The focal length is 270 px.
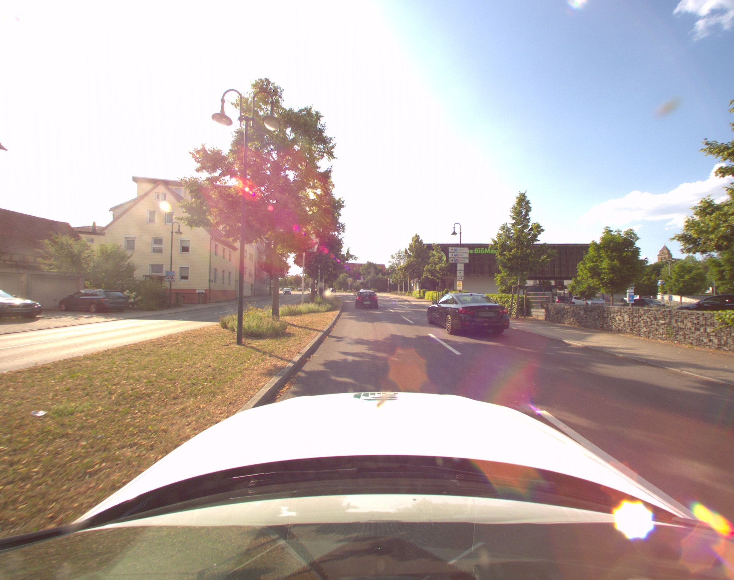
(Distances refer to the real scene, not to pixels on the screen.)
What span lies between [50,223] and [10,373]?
141ft

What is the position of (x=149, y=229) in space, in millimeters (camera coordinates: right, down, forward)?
(-22473, -5885, 27743)

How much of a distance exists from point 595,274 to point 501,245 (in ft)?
31.7

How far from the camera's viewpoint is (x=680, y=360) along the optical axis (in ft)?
18.0

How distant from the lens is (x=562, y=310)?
11.3 meters

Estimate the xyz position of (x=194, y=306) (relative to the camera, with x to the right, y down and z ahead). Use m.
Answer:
(-16.00, 1.62, 24.73)

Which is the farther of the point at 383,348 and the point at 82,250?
the point at 82,250

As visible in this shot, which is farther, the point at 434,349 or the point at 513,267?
the point at 513,267

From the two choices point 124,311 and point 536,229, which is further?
point 124,311

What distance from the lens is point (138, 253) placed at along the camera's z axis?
90.1 ft

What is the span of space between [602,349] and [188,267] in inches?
1296

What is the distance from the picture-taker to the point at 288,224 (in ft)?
31.4

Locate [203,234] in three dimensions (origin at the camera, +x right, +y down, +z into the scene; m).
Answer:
(-17.61, -5.58, 28.67)

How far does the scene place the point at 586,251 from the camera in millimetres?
18972

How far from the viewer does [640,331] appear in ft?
26.6

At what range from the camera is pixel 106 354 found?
595 centimetres

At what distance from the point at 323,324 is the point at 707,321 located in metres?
11.1

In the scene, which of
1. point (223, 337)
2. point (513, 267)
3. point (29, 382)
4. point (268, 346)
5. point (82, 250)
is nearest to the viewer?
point (29, 382)

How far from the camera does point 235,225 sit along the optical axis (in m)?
8.84

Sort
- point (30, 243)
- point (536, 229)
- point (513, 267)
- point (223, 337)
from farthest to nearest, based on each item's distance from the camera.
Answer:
point (30, 243) → point (513, 267) → point (536, 229) → point (223, 337)

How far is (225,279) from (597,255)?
36777mm

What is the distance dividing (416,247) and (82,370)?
35.2 meters

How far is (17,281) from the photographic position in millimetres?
16994
